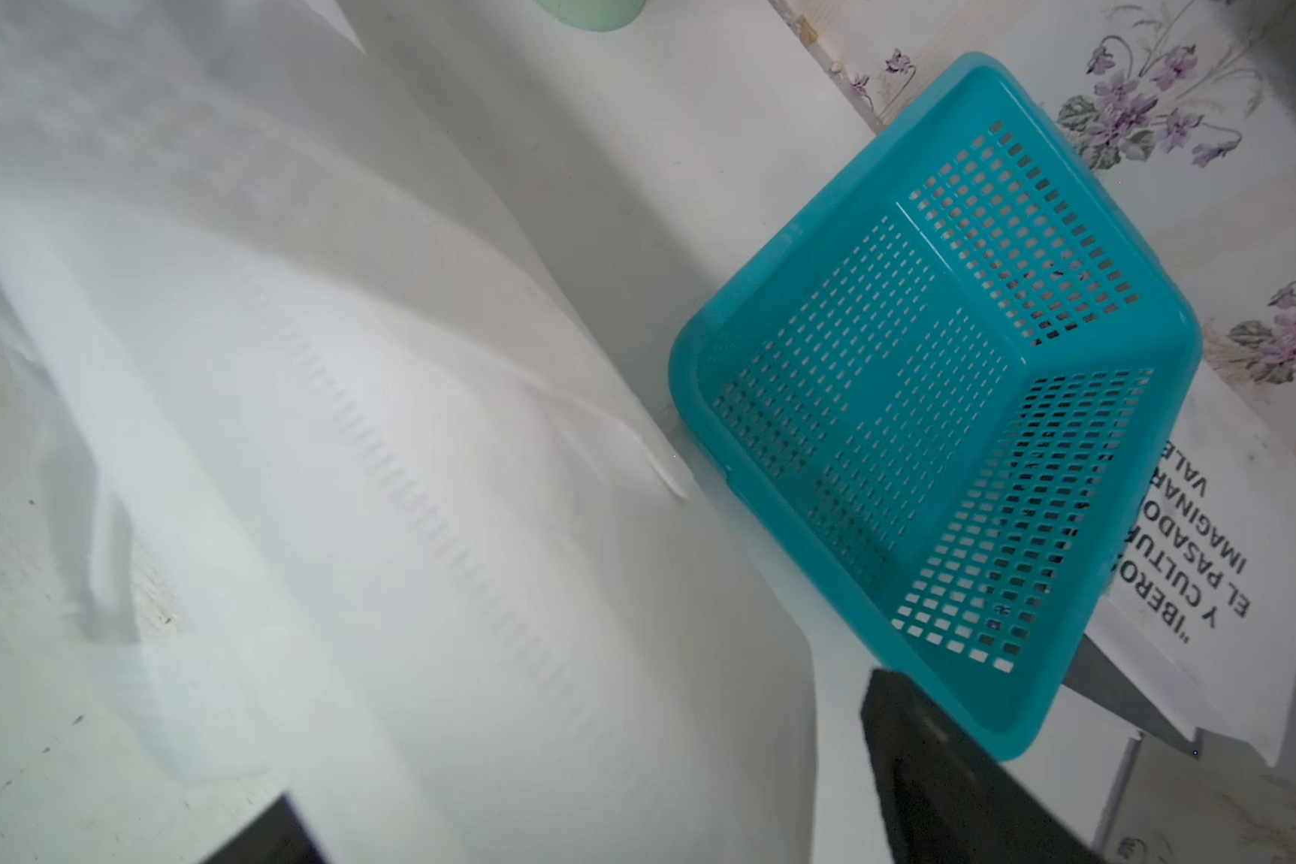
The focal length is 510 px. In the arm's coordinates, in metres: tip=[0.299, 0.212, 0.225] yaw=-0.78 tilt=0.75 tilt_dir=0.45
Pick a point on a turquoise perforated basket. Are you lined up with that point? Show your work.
Turquoise perforated basket: pixel (938, 400)
Where the gripper would land if lowered vertically: (540, 590)
Gap right in the picture ~ 0.312 m
Gap up in the picture ~ 0.134 m
Picture right, in the arm's axes = (cos(yaw), sin(yaw)) = (cos(-0.78), sin(-0.78)) = (0.711, -0.703)
Picture up, in the arm's axes = (-sin(yaw), cos(yaw)) = (0.703, 0.711)
Move = gap right * picture right + gap up * picture up = 0.312 * (0.711, -0.703) + 0.134 * (0.703, 0.711) = (0.316, -0.124) m
Target = tip + move = (0.299, 0.212) + (0.316, -0.124) = (0.615, 0.088) m
Length of the move = sqrt(0.316**2 + (-0.124)**2) = 0.339 m
Lined up (within 0.02 m)? 0.339 >= 0.02, so no
